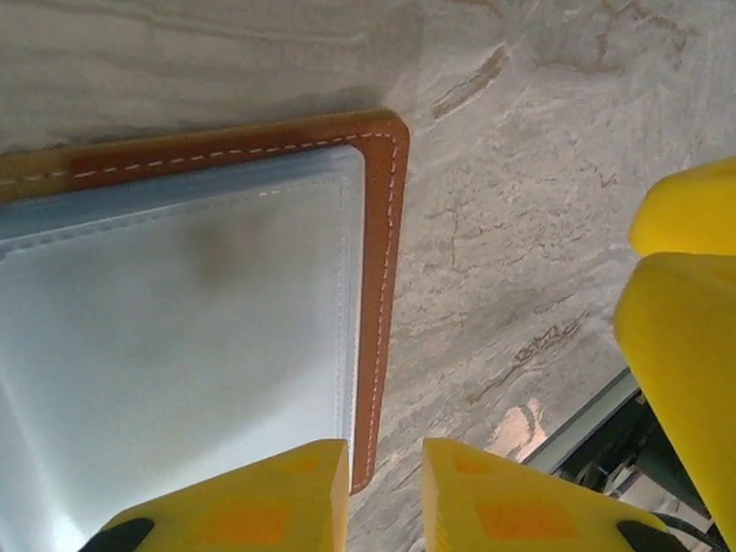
Need to know if pixel [489, 201] is further from the camera than pixel [350, 232]. Answer yes or no.
yes

Need to know if pixel [33, 353] is further from the camera than pixel [334, 188]. Answer yes or no.
no

Need to know if pixel [284, 128] is further from the camera than pixel [346, 374]. Answer yes or no.
no

how far apart pixel [346, 374] and the card holder at pixel [209, 308]
0.046 m

How far is the card holder at pixel [209, 308] from where the picture was taken?
0.092 m

